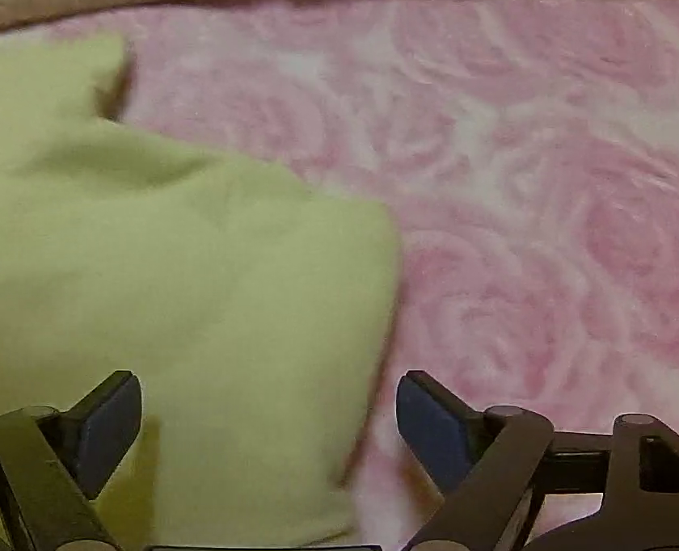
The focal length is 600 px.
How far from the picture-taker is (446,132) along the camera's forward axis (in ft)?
0.898

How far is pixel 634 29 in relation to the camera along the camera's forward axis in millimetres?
325

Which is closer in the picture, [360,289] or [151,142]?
[360,289]

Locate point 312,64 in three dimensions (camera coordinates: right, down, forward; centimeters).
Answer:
(-1.2, -11.1, 30.5)

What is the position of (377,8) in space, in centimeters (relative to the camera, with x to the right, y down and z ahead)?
(2.7, -15.7, 33.3)

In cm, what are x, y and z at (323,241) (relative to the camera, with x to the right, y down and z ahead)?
(-0.6, -1.3, 23.1)

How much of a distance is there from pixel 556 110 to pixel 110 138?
219mm

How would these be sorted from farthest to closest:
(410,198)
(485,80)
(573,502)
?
1. (485,80)
2. (410,198)
3. (573,502)

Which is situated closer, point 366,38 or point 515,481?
point 515,481

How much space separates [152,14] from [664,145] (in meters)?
0.305

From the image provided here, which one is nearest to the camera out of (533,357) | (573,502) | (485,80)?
(573,502)

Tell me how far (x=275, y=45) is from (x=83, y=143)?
120 millimetres

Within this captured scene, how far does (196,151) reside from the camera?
25.9cm

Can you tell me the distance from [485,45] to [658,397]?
0.210 meters

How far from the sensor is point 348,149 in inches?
10.57

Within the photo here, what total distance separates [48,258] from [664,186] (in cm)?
27.9

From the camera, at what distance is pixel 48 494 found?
0.222 ft

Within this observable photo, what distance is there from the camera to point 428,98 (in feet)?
0.946

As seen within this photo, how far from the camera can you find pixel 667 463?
0.082 meters

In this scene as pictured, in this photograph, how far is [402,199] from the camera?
25.2cm

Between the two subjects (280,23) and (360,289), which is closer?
(360,289)

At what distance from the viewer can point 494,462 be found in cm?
8.3

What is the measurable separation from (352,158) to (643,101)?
16.7 centimetres
